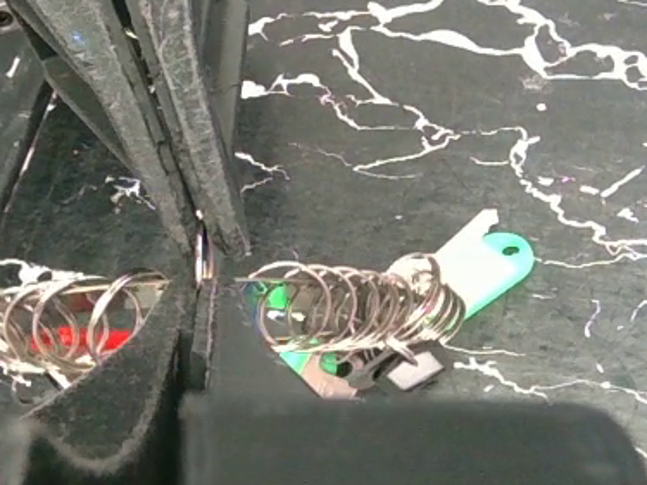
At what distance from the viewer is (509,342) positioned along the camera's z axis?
261mm

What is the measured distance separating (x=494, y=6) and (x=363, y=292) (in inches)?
5.63

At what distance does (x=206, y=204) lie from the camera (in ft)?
0.471

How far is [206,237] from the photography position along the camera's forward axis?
0.149m

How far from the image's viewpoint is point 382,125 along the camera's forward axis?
0.300 meters

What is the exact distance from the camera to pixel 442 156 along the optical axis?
29.1cm

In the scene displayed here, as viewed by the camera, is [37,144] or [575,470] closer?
[575,470]

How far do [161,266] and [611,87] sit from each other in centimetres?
18.5

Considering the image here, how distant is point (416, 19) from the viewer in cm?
31.7

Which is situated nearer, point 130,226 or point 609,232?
point 609,232

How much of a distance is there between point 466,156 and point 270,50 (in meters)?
0.097

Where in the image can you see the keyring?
(352, 301)

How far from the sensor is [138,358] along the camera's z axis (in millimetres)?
97

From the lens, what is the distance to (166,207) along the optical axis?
0.141 meters

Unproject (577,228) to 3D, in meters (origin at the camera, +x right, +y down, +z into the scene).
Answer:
(0.088, -0.005, 0.274)

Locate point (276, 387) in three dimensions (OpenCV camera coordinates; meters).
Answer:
(-0.006, 0.017, 0.087)

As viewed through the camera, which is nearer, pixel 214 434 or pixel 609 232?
pixel 214 434

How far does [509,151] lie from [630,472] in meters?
0.264
